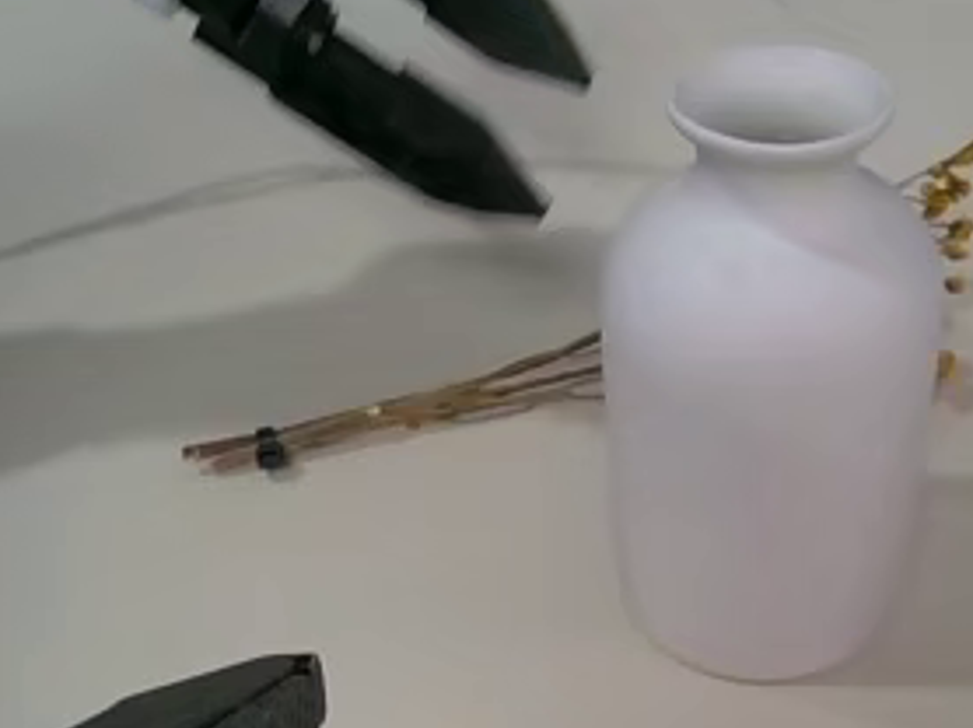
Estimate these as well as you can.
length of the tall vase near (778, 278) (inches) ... 5.6
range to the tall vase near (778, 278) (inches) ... 10.8
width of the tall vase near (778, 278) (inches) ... 2.8
